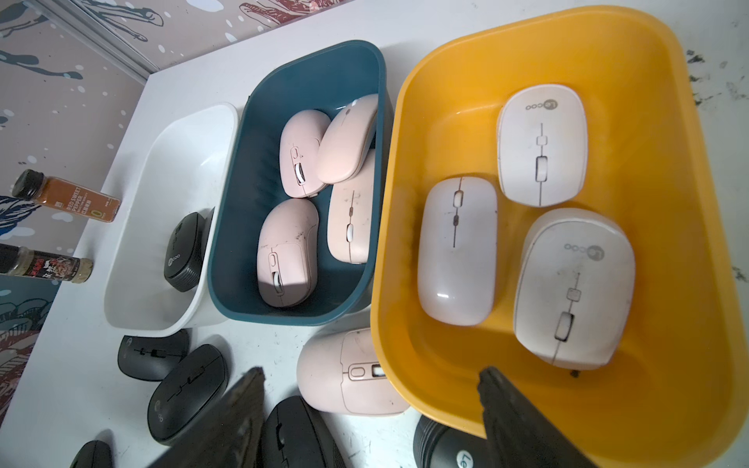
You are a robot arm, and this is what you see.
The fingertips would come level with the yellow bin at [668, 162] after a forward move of 0.084 meters.
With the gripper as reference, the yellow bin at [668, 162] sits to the right.
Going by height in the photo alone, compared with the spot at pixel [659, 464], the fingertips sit higher.
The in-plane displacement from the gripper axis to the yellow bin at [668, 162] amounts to 0.163 meters to the right and 0.055 meters up.
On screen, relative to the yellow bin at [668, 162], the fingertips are lower.
